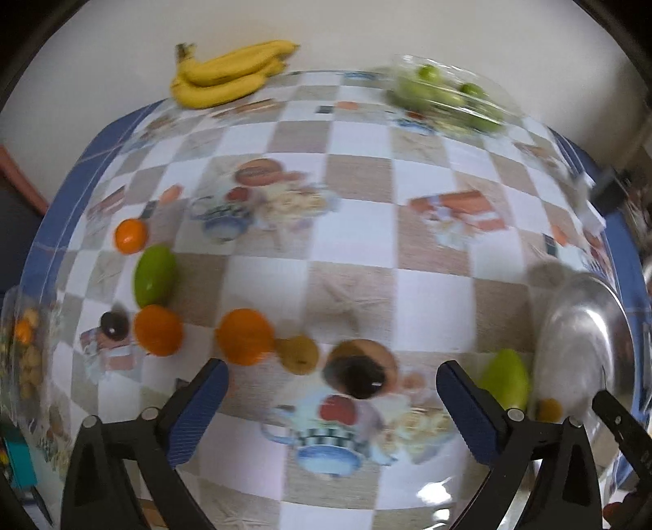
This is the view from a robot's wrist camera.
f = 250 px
Quick one: the spot at pixel x=377, y=341 or the small brown fruit at x=298, y=353, which is farther out from the camera?
the spot at pixel x=377, y=341

Please tell me the depth of the green mango at x=155, y=275 as seen from the camera.
16.1 centimeters

For this image, determine the depth of the dark brown fruit at x=359, y=371.
14.5 centimeters

i need the depth for the spot at pixel x=220, y=270
19.1 centimeters

Tell me whether the spot at pixel x=454, y=322 is closer to the camera than the spot at pixel x=197, y=109. Yes or no?
yes

